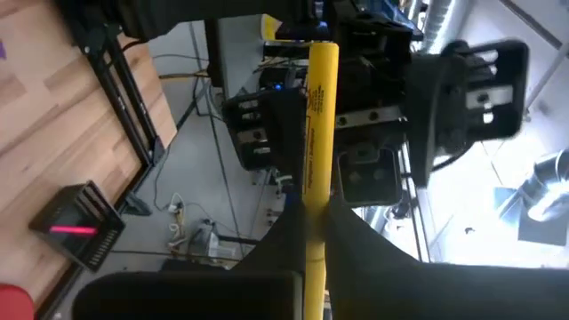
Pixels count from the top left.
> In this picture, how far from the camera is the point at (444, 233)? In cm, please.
343.8 cm
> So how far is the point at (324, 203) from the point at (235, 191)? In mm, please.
4583 mm
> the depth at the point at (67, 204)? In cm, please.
47.9 cm
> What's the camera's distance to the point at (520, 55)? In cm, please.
15.8 cm
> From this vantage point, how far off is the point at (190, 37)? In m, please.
2.511 m
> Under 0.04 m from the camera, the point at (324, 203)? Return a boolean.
false
